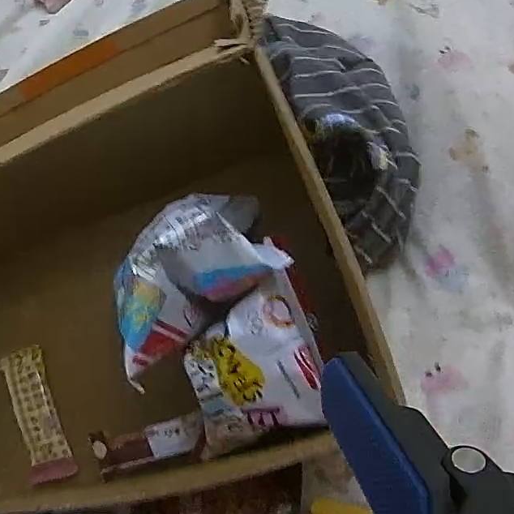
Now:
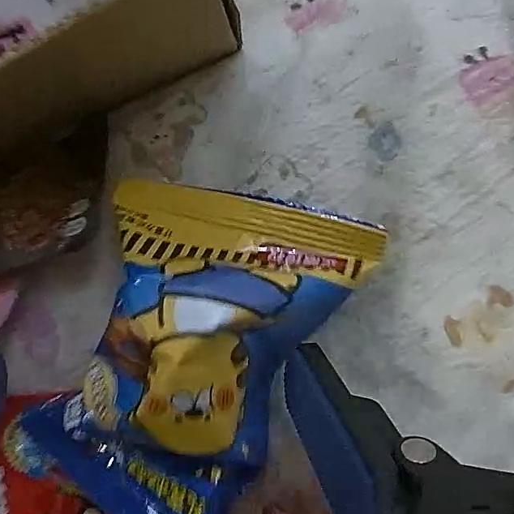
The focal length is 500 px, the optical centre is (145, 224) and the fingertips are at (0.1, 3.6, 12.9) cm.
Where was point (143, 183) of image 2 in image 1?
[328, 500]
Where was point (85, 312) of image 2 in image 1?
out of view
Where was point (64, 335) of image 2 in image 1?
out of view
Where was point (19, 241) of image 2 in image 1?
out of view
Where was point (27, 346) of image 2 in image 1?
out of view
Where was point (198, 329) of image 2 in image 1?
out of view
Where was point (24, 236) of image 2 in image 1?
out of view
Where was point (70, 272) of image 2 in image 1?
out of view
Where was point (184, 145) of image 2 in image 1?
[350, 473]
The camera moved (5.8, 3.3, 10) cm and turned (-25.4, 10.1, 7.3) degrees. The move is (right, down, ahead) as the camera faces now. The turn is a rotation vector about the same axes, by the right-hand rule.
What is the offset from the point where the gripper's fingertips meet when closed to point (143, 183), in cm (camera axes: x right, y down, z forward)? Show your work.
In image 1: (328, 500)
Lens distortion: too large to triangulate
Depth by eye ≈ 14.4 cm
Right of the camera = (x - centre x) × depth / focal length = (143 - 145) × 14.4 / 500 = -0.1 cm
Down from the camera = (y - centre y) × depth / focal length = (183 - 224) × 14.4 / 500 = -1.2 cm
From the fingertips = (right, down, depth) - fingertips = (-0.1, -1.2, 14.4) - (0.1, 3.6, 12.9) = (-0.2, -4.8, 1.5) cm
If I closed now, would that point be between the fingertips? no
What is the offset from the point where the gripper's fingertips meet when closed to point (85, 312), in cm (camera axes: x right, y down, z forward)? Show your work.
In image 1: out of view, so can't triangulate
Depth by eye ≈ 16.8 cm
Right of the camera = (x - centre x) × depth / focal length = (85 - 145) × 16.8 / 500 = -2.0 cm
Down from the camera = (y - centre y) × depth / focal length = (312 - 224) × 16.8 / 500 = 3.0 cm
From the fingertips = (right, down, depth) - fingertips = (-2.0, 3.0, 16.8) - (0.1, 3.6, 12.9) = (-2.1, -0.6, 3.9) cm
If I closed now, would that point be between the fingertips? no
